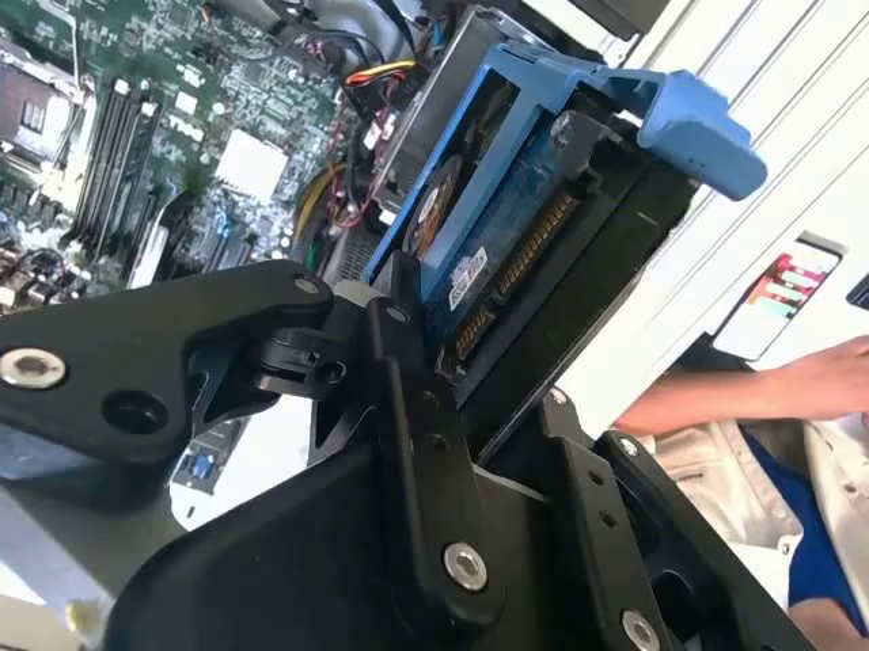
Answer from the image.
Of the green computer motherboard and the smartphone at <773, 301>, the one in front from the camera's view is the green computer motherboard.
